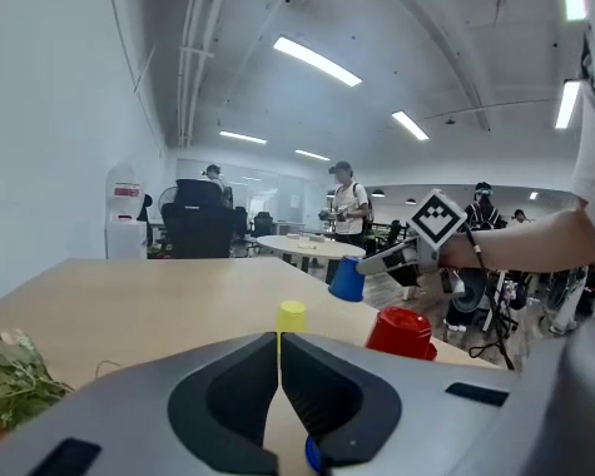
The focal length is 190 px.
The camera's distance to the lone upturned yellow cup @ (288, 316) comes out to 1.0 feet.
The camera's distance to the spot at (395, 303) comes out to 7.7 feet.
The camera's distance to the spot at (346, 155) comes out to 21.7 feet.
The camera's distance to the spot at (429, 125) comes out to 12.7 feet.
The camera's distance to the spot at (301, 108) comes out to 13.8 feet.
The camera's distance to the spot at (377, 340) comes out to 0.5 feet.
